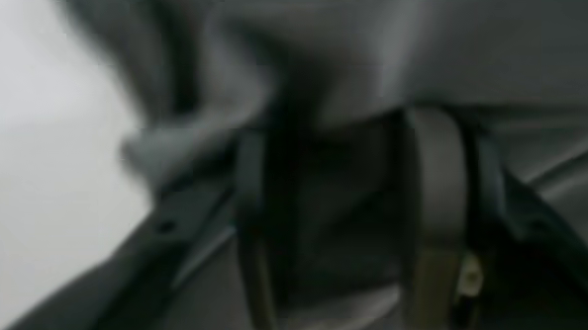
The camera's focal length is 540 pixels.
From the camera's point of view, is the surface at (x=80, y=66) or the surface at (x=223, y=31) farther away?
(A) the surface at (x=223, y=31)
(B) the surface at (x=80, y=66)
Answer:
B
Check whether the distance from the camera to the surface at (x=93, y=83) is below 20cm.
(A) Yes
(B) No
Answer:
A
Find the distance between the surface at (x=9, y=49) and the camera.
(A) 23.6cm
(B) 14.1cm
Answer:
B
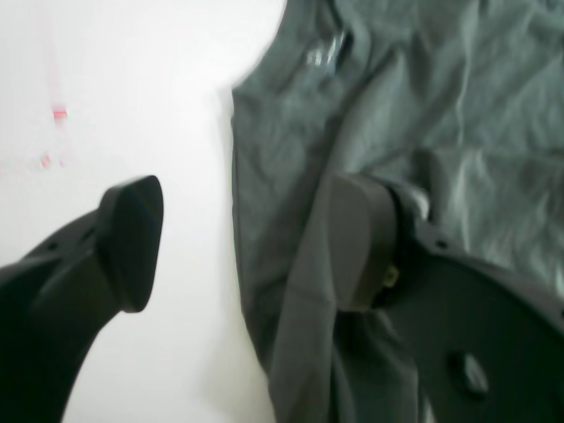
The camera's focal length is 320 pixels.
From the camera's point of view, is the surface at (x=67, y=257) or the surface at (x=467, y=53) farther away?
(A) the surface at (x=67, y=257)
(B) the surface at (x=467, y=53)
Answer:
B
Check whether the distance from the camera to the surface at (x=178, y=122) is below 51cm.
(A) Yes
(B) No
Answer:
A
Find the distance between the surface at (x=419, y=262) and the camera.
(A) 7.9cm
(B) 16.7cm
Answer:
A
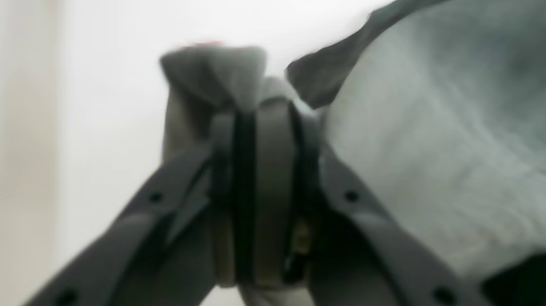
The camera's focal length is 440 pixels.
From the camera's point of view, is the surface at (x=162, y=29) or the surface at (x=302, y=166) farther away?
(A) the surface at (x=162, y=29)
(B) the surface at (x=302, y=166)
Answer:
A
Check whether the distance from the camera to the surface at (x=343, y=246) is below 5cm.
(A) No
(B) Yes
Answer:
A
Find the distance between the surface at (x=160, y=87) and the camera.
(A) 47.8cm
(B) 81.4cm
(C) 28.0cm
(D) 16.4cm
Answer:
A
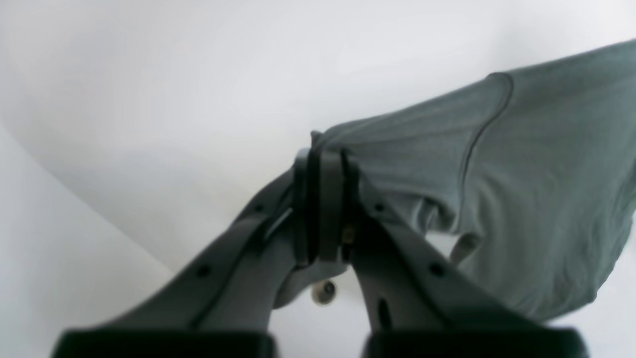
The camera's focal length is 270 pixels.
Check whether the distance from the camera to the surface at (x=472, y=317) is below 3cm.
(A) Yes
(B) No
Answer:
B
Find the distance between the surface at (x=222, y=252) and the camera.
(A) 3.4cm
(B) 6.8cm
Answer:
B
